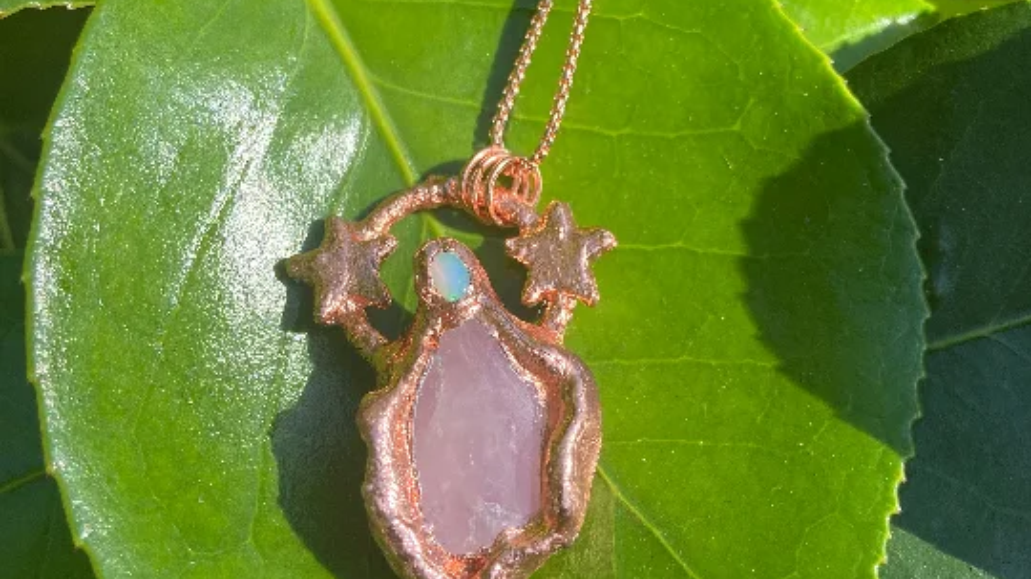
[request] At what distance from the camera does the green leaf @ <669, 358> appear? A rough figure will do. Reply in plain English.
[reply] 172 mm.
[request] What's the distance from my viewpoint to the spot at <226, 572>? A rough figure will do. Reply in plain English.
[reply] 165 mm.
[request] Estimate the real-world distance between the green leaf @ <669, 358> and the rose quartz stone @ <476, 442>. A rough figure will do. Reply in plain English.
[reply] It comes to 19 mm.
